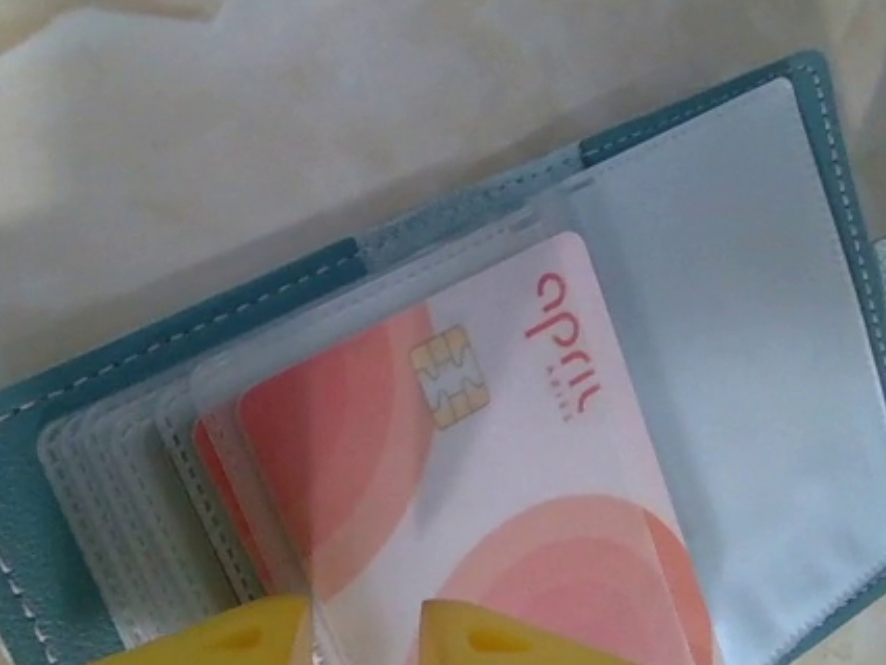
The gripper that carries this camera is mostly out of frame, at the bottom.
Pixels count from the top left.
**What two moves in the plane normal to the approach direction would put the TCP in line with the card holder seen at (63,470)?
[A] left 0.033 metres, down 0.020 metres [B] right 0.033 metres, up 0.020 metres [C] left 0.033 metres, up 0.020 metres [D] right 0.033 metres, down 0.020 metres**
[C]

